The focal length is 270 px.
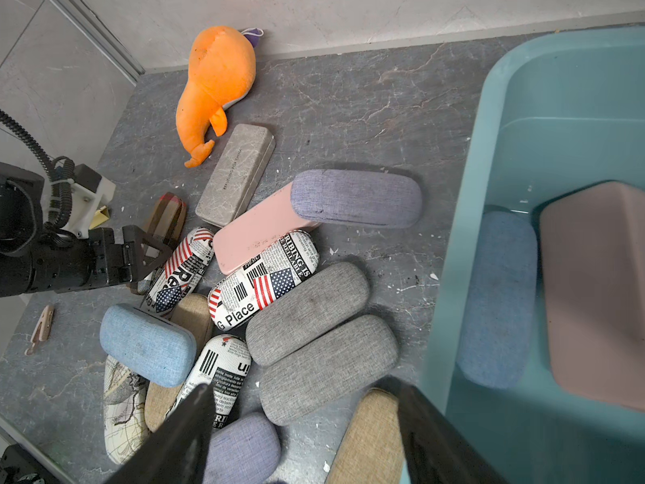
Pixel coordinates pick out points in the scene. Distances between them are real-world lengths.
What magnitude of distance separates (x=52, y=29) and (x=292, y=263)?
0.714 metres

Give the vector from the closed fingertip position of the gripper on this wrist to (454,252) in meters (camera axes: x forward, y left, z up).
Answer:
(0.059, -0.077, 0.045)

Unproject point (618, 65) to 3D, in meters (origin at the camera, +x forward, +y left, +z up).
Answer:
(0.172, -0.177, 0.098)

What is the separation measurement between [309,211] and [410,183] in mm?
125

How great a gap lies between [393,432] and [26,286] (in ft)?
1.214

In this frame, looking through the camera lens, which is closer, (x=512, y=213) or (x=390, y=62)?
(x=512, y=213)

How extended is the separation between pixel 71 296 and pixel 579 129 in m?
0.726

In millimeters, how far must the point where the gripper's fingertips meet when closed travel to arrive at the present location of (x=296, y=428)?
255

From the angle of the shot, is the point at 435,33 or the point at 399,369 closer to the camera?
the point at 399,369

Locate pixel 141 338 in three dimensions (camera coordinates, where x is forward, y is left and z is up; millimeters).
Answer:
(314, 218, -108)

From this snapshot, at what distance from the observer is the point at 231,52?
0.438 metres

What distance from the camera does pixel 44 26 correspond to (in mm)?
523

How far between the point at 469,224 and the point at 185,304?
1.161 ft

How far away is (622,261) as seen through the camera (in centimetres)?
21.1

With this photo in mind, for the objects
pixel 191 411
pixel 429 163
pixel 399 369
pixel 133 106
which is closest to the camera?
pixel 191 411

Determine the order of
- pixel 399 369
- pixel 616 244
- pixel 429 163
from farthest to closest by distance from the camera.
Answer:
pixel 429 163, pixel 399 369, pixel 616 244

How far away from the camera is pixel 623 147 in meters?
0.210

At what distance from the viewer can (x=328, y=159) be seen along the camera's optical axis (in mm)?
411

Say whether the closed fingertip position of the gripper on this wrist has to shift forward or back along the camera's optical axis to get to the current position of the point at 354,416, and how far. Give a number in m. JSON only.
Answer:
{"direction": "forward", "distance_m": 0.170}

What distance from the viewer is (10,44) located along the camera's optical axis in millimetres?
482

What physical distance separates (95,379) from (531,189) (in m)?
0.619

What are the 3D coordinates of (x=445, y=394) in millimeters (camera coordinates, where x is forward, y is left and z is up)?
(134, -59, -69)

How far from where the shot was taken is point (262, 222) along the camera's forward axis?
37.2 cm

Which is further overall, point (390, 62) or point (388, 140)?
point (390, 62)

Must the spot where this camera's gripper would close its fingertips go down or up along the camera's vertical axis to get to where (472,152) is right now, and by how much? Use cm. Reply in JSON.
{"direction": "up", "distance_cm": 10.2}

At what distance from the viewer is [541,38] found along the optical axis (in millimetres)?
179

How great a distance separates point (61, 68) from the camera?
55.6 cm
